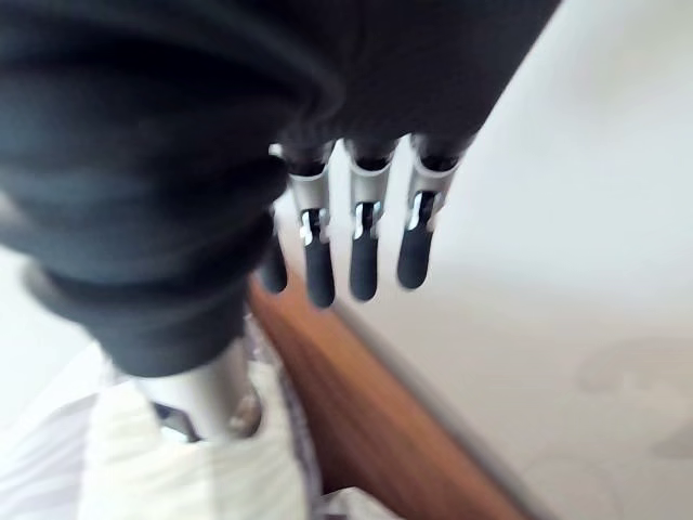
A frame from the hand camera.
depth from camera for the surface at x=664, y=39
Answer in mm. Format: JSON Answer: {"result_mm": 202}
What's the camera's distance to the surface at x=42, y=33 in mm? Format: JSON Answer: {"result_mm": 38}
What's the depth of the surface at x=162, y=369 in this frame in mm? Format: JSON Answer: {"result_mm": 95}
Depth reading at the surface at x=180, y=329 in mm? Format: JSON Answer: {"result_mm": 77}
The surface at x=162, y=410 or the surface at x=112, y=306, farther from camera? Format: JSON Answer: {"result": "surface at x=162, y=410"}
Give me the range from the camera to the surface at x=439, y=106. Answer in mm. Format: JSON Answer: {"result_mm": 80}
